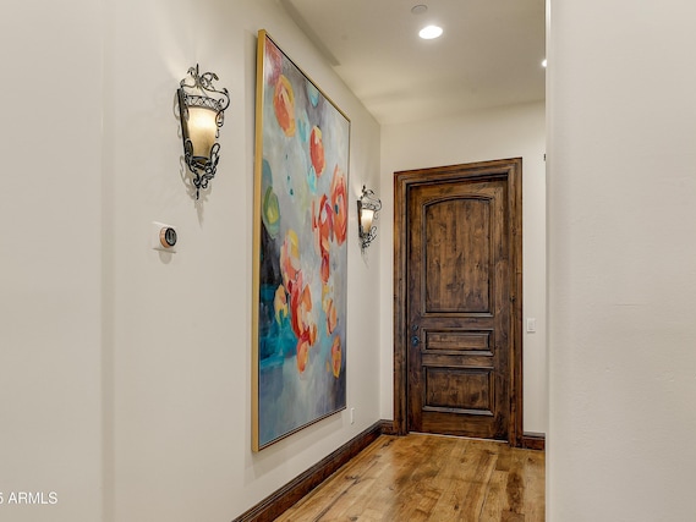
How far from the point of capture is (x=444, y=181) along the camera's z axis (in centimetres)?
423

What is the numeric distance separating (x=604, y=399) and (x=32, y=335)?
1469mm

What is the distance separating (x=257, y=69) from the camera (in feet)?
7.74

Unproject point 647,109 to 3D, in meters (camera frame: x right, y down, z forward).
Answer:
(0.39, -0.20, 0.59)

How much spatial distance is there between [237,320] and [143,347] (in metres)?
0.58

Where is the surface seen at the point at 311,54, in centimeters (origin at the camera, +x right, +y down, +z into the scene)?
(-24, -136, 304)

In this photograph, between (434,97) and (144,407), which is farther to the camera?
(434,97)

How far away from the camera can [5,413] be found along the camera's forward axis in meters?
1.31

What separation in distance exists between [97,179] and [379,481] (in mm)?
2564

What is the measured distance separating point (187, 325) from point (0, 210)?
2.57 feet

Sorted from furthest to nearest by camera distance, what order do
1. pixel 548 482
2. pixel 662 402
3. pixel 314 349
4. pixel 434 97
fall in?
pixel 434 97 → pixel 314 349 → pixel 548 482 → pixel 662 402

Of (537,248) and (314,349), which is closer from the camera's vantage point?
(314,349)

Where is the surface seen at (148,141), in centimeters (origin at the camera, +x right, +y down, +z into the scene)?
(-74, -44, 172)

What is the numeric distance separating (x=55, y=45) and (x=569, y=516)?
1.76 meters

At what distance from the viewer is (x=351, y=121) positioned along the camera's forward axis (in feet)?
12.3

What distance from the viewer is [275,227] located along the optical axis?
2.50 meters

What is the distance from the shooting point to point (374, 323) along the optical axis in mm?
4198

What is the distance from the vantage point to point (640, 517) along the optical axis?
575 mm

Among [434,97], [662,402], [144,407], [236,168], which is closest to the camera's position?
[662,402]

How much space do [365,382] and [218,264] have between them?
7.25 ft

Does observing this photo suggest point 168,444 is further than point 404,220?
No

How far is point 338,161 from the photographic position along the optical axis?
11.0 feet

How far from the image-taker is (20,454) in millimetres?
1333
